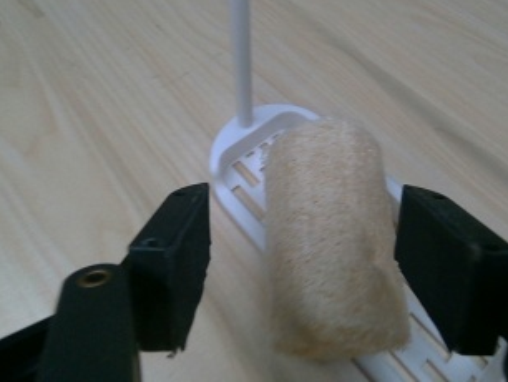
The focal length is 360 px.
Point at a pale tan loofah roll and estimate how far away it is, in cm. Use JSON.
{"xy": [341, 319], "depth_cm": 11.3}
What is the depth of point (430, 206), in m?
0.084
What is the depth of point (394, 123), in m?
0.205
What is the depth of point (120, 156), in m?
0.190
